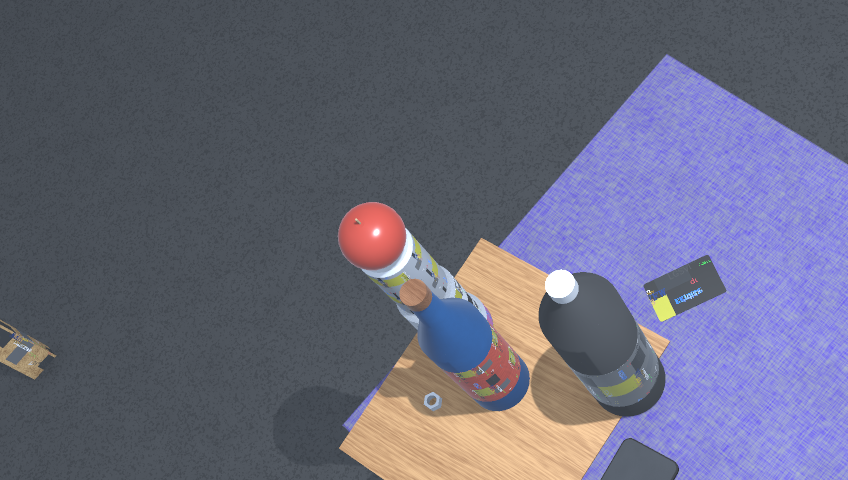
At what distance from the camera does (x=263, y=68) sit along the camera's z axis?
2.869m

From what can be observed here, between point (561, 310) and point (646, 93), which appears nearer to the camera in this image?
point (561, 310)

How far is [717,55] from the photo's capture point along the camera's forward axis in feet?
8.215

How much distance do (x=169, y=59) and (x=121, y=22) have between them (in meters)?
0.185

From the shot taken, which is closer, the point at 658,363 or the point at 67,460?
the point at 658,363

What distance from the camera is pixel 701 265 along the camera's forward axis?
5.336 ft

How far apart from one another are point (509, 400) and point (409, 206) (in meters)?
1.030

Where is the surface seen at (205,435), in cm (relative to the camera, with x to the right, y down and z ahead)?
(-41.2, 36.8, 256.2)

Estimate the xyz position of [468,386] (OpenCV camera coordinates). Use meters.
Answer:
(0.051, 0.168, 1.558)

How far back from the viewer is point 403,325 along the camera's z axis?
8.230 feet

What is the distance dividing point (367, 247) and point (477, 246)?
0.354 m

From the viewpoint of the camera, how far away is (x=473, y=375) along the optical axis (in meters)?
1.525

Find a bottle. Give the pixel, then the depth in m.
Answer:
[601, 342], 1.378 m

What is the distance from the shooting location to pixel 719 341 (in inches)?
62.29

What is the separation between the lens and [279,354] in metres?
2.576

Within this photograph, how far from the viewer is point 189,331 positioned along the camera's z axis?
8.756 ft

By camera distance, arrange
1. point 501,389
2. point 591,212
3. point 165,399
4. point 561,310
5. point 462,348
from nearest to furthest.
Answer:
1. point 561,310
2. point 462,348
3. point 501,389
4. point 591,212
5. point 165,399

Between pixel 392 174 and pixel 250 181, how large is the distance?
0.312 meters
